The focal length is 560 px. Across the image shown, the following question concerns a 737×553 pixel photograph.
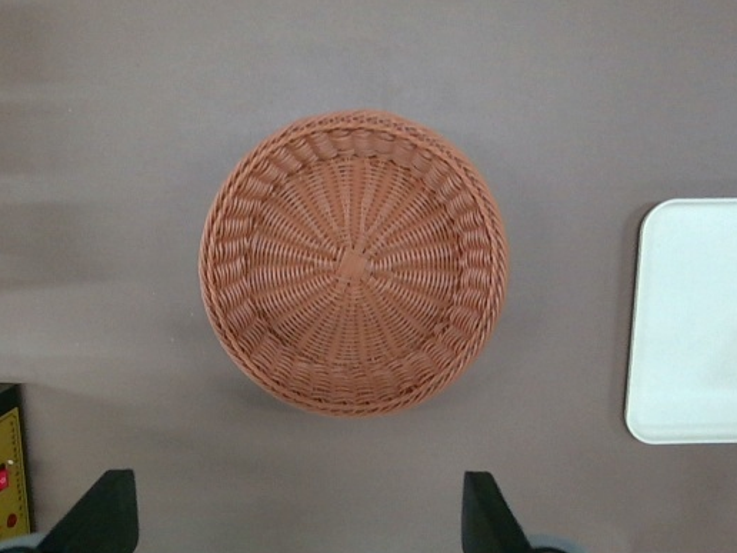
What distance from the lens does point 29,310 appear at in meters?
0.575

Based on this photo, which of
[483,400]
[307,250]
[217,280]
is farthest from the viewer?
[483,400]

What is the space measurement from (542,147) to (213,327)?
0.374 m

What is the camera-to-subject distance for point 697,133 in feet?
1.893

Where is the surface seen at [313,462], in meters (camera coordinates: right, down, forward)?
(-0.062, 0.209, 0.610)

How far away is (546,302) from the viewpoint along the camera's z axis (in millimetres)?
595

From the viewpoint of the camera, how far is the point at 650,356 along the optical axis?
604 millimetres

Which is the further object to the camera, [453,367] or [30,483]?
[30,483]

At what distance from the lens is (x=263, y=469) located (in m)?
0.609

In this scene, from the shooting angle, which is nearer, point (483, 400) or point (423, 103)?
point (423, 103)

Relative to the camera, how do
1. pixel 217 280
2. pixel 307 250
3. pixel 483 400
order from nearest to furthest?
pixel 217 280
pixel 307 250
pixel 483 400

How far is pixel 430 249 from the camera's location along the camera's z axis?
0.569 m

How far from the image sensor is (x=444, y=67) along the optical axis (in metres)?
0.559

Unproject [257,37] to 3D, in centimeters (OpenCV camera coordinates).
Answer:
(-10.9, -23.3, 54.8)

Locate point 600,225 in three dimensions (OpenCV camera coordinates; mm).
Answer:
(240, -53, 586)

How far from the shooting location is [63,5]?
1.761 feet

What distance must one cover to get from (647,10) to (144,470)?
710mm

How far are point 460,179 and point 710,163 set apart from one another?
0.270 meters

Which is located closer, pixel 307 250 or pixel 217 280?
pixel 217 280

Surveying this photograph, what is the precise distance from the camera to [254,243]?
56.1 cm

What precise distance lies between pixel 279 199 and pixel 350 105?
118 mm

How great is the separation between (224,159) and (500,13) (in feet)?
1.004

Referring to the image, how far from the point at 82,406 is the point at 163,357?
4.32 inches
